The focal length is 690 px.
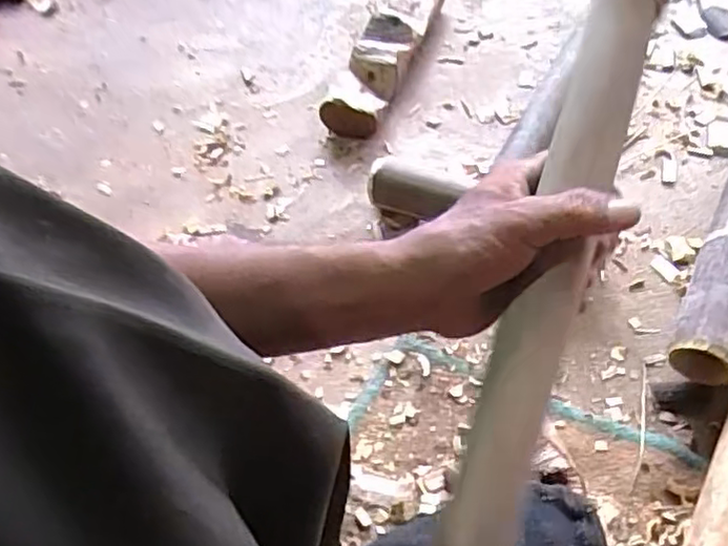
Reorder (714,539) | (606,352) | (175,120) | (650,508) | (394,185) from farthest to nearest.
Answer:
(175,120), (394,185), (606,352), (650,508), (714,539)

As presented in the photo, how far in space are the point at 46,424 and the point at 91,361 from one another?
0.066 feet

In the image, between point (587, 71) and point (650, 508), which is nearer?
point (587, 71)

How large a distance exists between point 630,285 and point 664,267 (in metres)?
0.042

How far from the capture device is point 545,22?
92.2cm

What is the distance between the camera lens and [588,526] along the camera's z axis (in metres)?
0.459

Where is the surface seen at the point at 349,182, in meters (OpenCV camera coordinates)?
(-0.009, -0.101, 0.786)

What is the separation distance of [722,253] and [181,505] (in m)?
0.519

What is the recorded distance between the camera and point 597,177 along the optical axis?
37.6cm

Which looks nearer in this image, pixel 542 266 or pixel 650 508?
pixel 542 266

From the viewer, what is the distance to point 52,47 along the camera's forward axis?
1038 mm

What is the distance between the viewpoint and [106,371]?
0.220 m

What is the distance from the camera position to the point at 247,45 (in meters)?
0.979

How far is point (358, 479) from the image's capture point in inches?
23.16

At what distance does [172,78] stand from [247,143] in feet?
0.538

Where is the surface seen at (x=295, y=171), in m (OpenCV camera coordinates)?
(-0.069, -0.116, 0.818)

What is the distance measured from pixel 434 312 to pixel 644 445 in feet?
0.974

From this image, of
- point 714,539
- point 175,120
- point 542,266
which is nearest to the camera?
point 542,266

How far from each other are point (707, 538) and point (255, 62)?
2.574 feet

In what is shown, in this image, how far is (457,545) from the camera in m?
0.334

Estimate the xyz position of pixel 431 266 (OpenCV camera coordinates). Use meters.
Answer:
(0.038, -0.003, 0.359)

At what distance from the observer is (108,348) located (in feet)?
0.720

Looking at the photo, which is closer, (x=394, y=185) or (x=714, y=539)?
(x=714, y=539)
